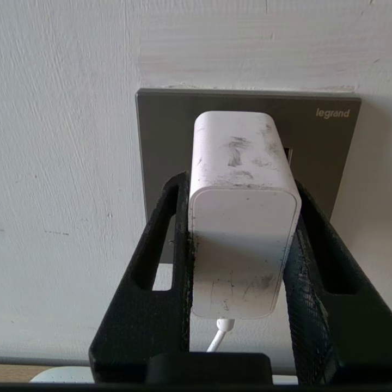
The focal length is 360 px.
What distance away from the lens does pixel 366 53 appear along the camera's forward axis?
0.469 ft

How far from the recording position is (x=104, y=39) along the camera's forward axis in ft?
0.467

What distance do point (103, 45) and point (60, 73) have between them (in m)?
0.022

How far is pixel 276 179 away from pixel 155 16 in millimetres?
86

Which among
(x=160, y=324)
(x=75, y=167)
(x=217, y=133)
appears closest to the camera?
(x=160, y=324)

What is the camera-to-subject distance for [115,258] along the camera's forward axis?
0.654 feet

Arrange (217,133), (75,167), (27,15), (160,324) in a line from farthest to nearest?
(75,167) → (27,15) → (217,133) → (160,324)

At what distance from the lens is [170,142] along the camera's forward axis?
15.0 cm

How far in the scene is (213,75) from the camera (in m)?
0.148

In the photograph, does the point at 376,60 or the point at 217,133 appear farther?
the point at 376,60

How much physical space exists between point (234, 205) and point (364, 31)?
0.319 ft

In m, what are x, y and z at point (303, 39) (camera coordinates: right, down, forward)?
(0.042, -0.062, 0.141)

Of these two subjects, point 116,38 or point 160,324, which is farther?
point 116,38

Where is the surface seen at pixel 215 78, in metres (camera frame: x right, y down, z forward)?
(0.008, -0.049, 0.149)

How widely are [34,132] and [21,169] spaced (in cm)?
2.2

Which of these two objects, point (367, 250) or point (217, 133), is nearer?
point (217, 133)

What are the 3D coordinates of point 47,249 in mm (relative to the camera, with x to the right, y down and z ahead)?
(-82, 30, 198)

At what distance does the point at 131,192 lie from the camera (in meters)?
0.177

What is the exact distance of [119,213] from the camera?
18.4 centimetres

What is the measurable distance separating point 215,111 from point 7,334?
8.23 inches

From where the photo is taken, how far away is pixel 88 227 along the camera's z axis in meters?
0.189

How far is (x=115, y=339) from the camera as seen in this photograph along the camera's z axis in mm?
67
